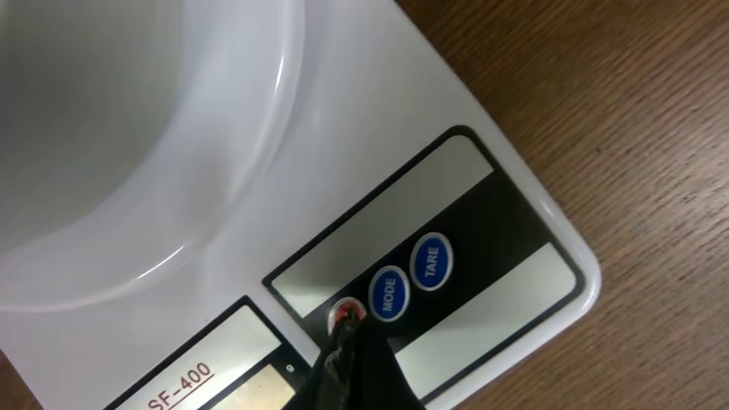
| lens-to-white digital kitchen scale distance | 10 cm |
